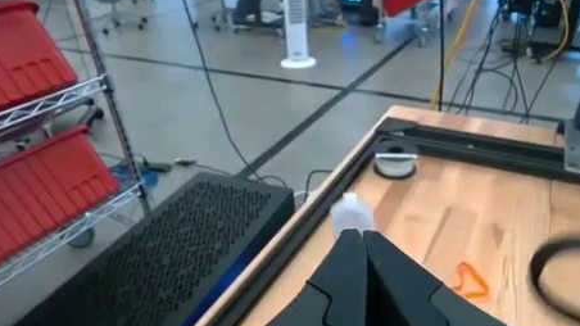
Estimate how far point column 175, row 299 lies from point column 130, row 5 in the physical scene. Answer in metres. 5.815 m
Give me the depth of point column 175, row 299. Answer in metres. 0.656 m
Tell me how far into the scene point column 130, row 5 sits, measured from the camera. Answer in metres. 5.675 m
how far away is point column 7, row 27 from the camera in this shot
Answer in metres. 1.019 m
